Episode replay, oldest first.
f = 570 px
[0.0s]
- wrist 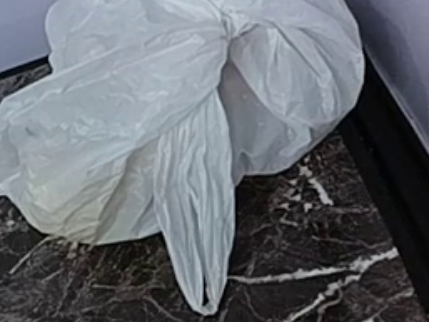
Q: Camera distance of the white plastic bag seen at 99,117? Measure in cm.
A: Approximately 31.8 cm
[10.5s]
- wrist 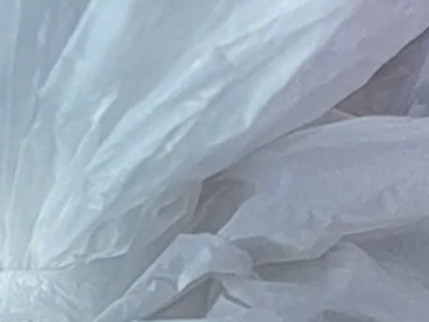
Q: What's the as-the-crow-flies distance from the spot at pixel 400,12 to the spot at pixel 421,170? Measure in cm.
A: Approximately 7.7 cm
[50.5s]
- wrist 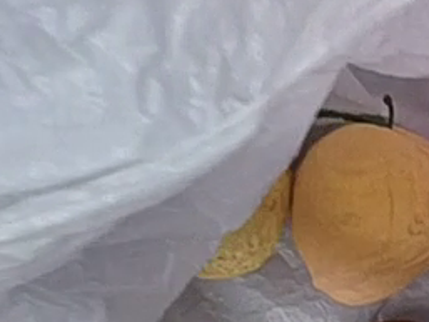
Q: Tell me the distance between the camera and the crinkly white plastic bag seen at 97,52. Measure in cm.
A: Approximately 7.5 cm
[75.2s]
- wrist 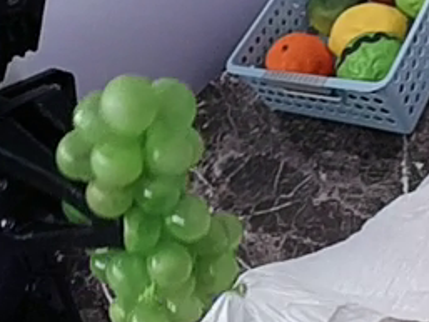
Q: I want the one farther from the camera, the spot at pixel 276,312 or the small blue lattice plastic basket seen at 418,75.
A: The small blue lattice plastic basket seen at 418,75
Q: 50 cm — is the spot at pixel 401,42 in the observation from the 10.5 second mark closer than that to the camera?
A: Yes
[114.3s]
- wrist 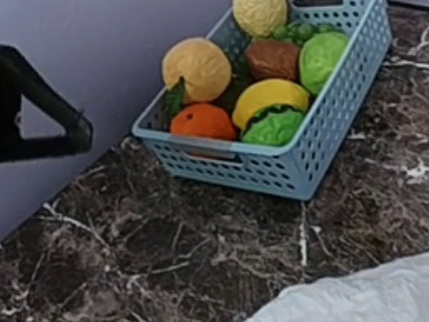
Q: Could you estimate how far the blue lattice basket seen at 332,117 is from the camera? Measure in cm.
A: Approximately 57.3 cm
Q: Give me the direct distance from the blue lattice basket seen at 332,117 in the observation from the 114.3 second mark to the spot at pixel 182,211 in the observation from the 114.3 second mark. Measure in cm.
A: Approximately 19.2 cm
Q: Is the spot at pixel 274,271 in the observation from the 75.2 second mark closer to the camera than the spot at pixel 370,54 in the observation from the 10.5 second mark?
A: No
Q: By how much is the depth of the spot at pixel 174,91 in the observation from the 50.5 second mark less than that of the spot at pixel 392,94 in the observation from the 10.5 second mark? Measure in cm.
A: 14.2 cm
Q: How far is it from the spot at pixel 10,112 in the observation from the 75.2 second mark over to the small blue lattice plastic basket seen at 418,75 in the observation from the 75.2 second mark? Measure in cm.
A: Approximately 38.6 cm
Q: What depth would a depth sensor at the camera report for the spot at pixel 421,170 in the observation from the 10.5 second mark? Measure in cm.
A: Approximately 17.1 cm
